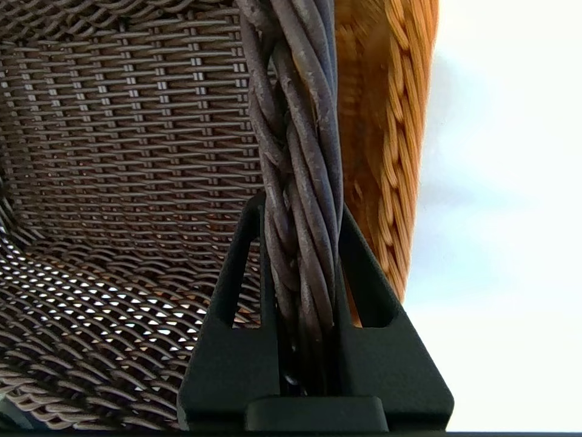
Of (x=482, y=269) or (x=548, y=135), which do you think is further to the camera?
(x=482, y=269)

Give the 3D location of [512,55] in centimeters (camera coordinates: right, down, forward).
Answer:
(12.7, -9.4, 23.9)

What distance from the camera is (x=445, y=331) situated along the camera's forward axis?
30.8 cm

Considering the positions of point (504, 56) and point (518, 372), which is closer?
point (504, 56)

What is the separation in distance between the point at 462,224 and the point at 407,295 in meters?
0.069

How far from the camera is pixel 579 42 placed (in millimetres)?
227

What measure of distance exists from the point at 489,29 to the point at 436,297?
180 millimetres

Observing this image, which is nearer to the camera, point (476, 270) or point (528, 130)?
point (528, 130)

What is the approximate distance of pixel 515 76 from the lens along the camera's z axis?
9.51 inches

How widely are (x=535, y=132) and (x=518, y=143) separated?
1.0cm

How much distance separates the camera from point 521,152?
0.831 feet

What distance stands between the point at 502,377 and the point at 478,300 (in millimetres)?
65

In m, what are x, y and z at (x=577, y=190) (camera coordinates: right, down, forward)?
(0.170, -0.016, 0.250)

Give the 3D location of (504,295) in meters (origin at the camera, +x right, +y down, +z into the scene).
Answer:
(0.147, 0.054, 0.285)

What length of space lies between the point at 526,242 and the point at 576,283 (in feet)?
0.127

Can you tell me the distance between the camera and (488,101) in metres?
0.250

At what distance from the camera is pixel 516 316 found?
0.286 meters

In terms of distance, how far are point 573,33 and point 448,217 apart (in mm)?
121

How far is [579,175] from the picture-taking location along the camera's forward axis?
0.809 feet

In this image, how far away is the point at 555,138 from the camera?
24.5 cm

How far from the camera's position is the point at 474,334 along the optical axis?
301 millimetres
